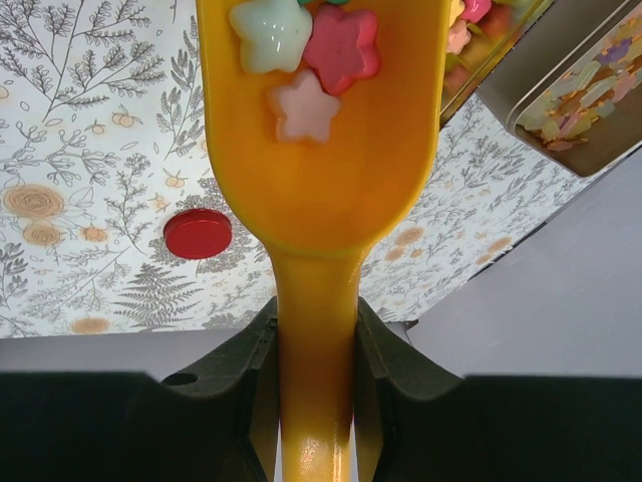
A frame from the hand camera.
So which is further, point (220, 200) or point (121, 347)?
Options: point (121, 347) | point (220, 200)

point (121, 347)

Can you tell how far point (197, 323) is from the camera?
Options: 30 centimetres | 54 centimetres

54 centimetres

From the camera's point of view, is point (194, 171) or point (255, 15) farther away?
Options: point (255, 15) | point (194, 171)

point (194, 171)

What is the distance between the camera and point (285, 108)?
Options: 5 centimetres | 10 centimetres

10 centimetres

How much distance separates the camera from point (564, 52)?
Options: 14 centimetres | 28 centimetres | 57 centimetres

28 centimetres

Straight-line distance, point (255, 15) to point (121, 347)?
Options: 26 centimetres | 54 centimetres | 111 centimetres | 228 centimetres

54 centimetres

